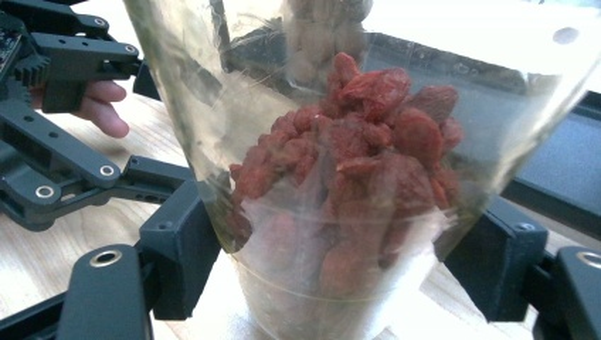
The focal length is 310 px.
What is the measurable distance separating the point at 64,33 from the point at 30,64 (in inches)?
1.79

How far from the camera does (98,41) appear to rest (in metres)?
0.165

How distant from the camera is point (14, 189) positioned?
10.7 cm

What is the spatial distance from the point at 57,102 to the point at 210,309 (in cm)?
14.0

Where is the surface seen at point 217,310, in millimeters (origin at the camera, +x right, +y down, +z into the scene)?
(-33, 57, 124)

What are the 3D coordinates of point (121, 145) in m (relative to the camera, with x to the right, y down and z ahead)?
(-0.125, -0.017, 0.214)

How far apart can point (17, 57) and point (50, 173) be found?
58mm

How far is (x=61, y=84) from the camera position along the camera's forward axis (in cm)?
16.0

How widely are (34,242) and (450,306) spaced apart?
193mm

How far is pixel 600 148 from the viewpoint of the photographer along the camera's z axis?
0.170 metres

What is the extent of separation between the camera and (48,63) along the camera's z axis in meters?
0.142

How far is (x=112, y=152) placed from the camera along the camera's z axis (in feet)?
0.688

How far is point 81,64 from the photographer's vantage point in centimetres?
15.8

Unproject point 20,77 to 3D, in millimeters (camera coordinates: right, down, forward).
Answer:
(-118, -39, 130)

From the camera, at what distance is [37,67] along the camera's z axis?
0.442ft

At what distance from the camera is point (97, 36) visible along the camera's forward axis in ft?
0.587
